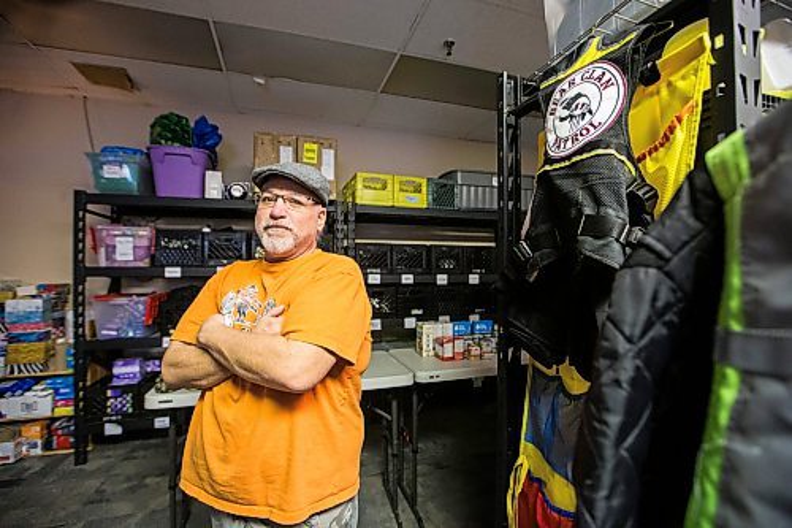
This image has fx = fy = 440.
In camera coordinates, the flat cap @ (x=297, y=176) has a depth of 1.51 m.
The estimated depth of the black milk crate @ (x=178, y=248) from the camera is 2.74 m.
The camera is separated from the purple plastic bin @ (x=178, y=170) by 2.70 m.
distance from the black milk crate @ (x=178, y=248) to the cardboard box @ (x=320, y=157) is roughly 1.07 m
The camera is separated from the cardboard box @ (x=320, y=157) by 2.91 m.
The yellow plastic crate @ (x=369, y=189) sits 2.96 m from the camera.
